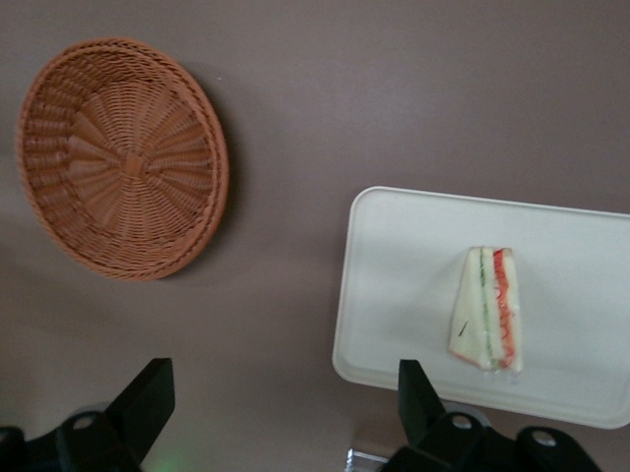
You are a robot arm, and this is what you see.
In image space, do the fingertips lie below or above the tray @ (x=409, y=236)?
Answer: below
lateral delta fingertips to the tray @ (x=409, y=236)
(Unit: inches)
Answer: right by 5 in
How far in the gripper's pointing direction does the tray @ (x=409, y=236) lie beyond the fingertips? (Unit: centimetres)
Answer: around 32 cm
